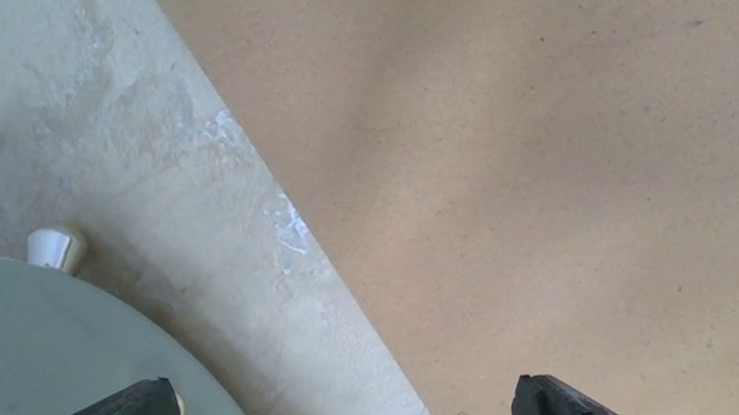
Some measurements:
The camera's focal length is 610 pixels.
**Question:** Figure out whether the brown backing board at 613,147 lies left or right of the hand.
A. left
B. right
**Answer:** B

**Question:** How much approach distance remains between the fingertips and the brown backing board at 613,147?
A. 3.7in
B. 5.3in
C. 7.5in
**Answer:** A

